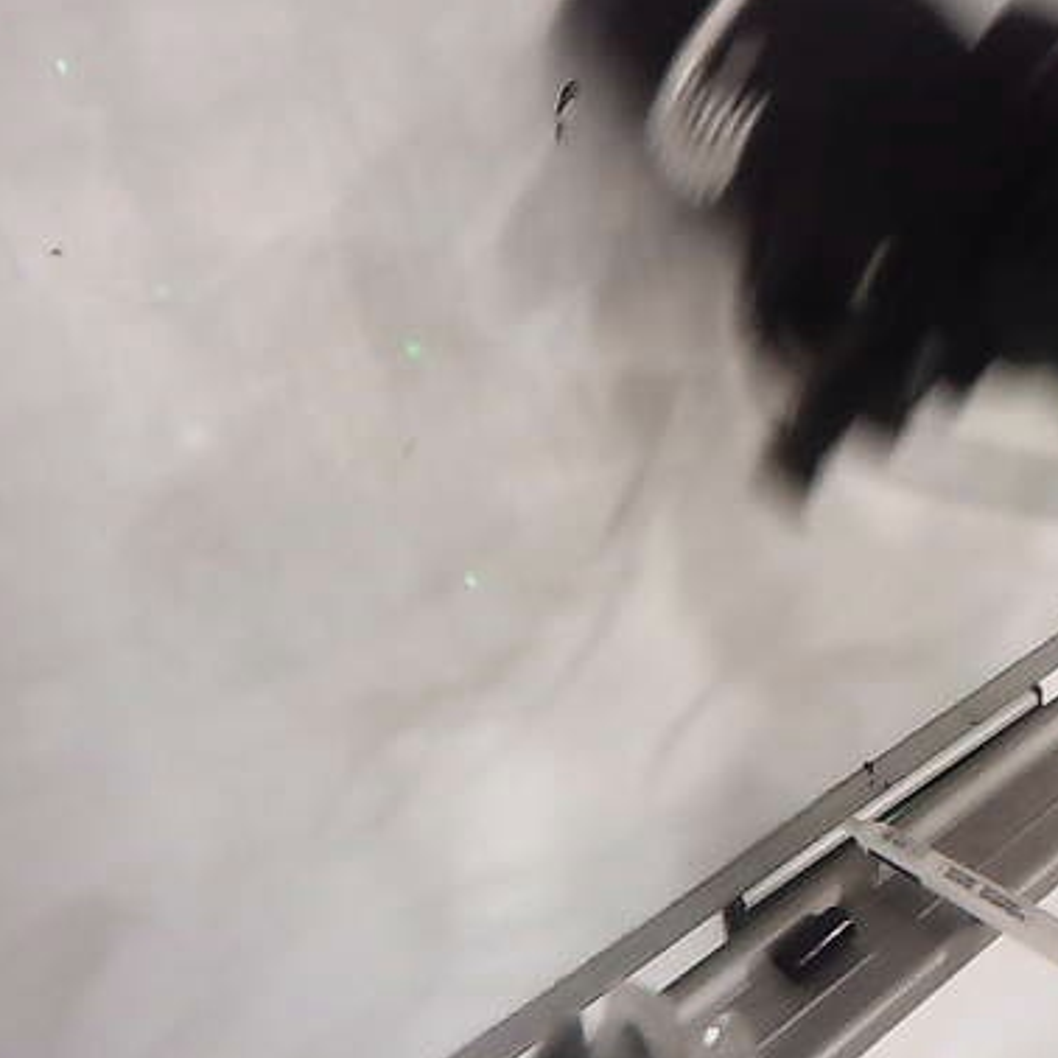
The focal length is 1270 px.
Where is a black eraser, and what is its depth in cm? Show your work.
Pixel: (815, 939)
Edge pixels: (782, 972), (843, 911)
Size in pixels = √((843 - 782)² + (972 - 911)²) = 86 px
True size ≈ 3.5 cm
Depth = focal length × true size / size in pixels = 1270 × 3.5 / 86 = 51.7 cm
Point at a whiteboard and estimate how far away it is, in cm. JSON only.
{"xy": [317, 625], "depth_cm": 34.5}
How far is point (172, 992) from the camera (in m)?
0.35
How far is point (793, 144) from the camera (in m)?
0.31
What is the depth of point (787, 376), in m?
0.43
